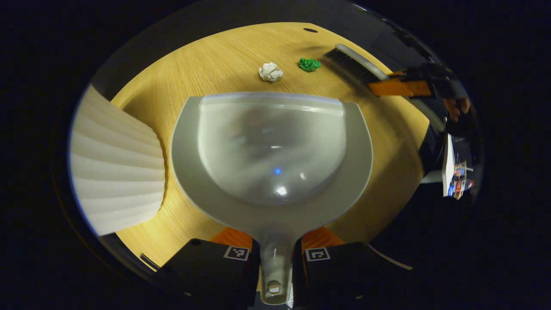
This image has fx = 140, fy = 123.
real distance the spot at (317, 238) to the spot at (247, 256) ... 53 millimeters
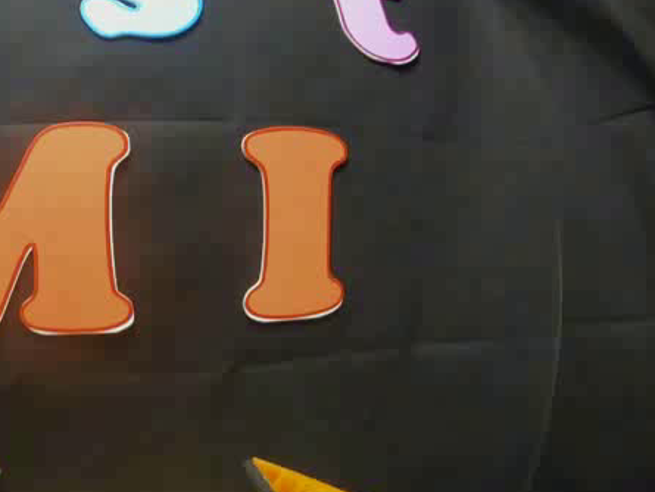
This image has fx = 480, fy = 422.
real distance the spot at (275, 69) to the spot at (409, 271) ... 362 millimeters
